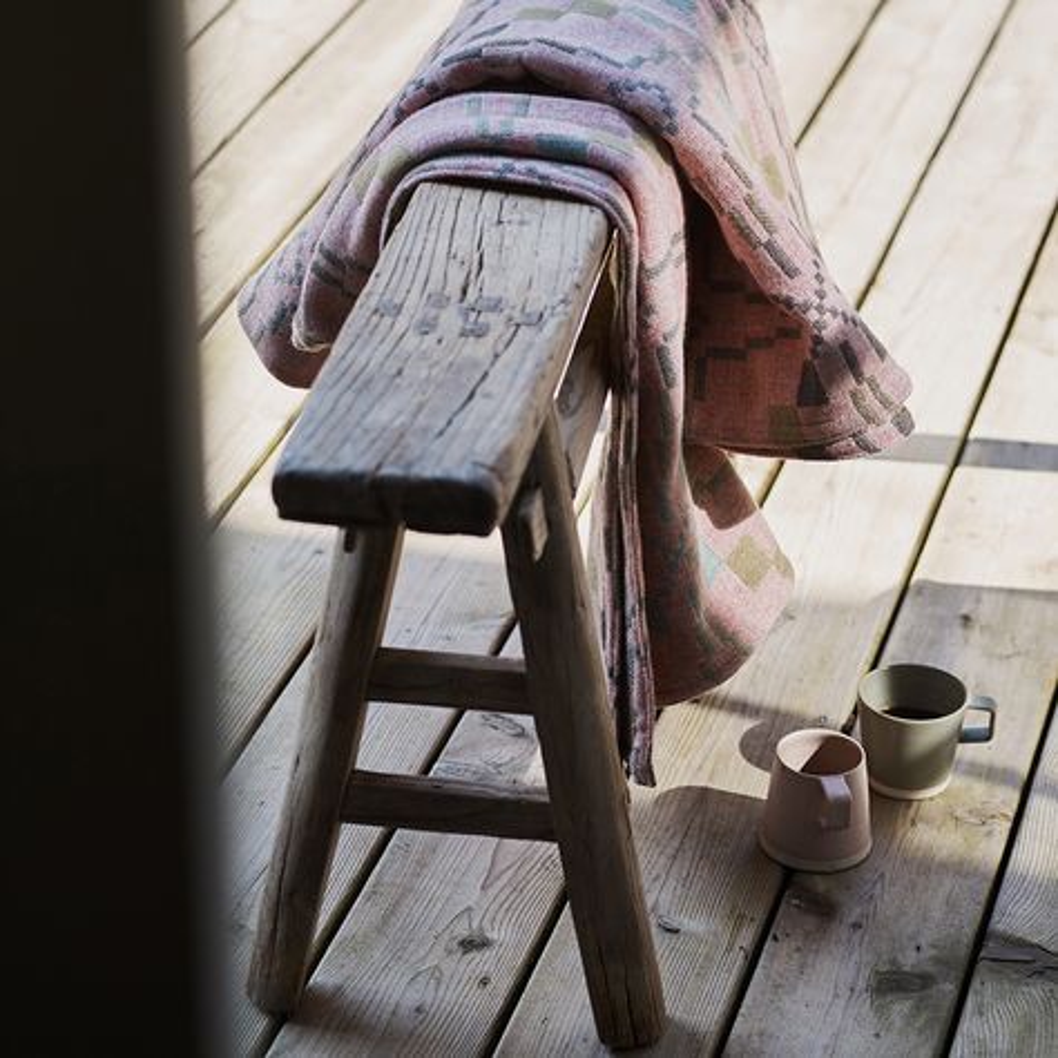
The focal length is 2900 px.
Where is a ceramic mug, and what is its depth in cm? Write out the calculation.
Pixel: (916, 728)
Edge pixels: (889, 795), (940, 670)
Apparent size = sqrt((940 - 889)^2 + (795 - 670)^2) = 135 px
Real size ≈ 10.2 cm
Distance = focal length * real size / apparent size = 2900 * 10.2 / 135 = 219.1 cm
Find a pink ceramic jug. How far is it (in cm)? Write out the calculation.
Pixel: (818, 802)
Edge pixels: (815, 869), (820, 728)
Apparent size = sqrt((820 - 815)^2 + (869 - 728)^2) = 141 px
Real size ≈ 10.2 cm
Distance = focal length * real size / apparent size = 2900 * 10.2 / 141 = 209.8 cm
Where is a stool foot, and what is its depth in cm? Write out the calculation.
Pixel: (581, 762)
Edge pixels: (545, 422), (630, 1043)
Apparent size = sqrt((630 - 545)^2 + (1043 - 422)^2) = 627 px
Real size ≈ 40.0 cm
Distance = focal length * real size / apparent size = 2900 * 40.0 / 627 = 185.0 cm
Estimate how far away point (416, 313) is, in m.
1.748
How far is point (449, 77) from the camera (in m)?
1.938
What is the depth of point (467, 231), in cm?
183.1
